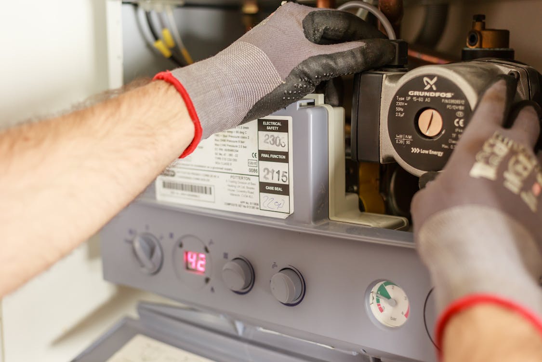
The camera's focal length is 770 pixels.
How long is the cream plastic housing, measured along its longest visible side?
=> 0.144 metres
